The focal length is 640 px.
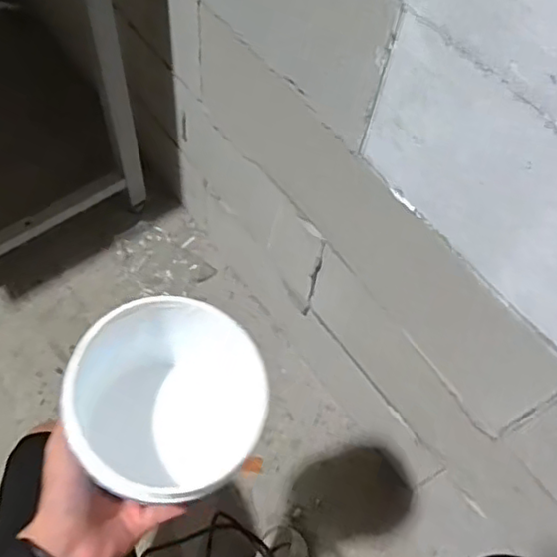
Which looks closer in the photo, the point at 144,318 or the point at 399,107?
the point at 144,318

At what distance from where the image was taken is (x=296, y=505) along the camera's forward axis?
1.070 meters

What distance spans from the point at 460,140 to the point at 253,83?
33.2cm

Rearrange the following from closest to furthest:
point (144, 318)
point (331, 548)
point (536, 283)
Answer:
point (144, 318) < point (536, 283) < point (331, 548)

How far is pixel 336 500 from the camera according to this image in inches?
42.58

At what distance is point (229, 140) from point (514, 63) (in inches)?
20.77

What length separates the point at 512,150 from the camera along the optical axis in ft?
1.641

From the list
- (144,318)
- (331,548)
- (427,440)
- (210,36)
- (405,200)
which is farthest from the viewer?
(331,548)

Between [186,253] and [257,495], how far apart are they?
1.411 ft

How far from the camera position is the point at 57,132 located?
139.9 cm

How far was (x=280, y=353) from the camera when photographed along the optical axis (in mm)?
1168

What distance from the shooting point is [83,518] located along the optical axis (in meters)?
0.442

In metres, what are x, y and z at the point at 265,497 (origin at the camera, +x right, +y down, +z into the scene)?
(-0.025, 0.351, 1.074)

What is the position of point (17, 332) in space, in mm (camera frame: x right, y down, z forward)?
(-445, 90, 1069)

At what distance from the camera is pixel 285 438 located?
3.696ft

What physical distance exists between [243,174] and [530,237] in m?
0.491

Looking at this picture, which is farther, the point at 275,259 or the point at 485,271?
the point at 275,259

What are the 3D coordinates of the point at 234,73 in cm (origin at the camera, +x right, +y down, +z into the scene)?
(-5.7, -26.5, 80.4)

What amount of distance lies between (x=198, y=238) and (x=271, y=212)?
31.7cm

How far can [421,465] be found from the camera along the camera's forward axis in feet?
3.563

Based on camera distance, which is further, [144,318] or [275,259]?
[275,259]

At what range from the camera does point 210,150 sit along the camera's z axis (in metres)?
1.003

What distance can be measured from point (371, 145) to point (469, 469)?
46.4 centimetres
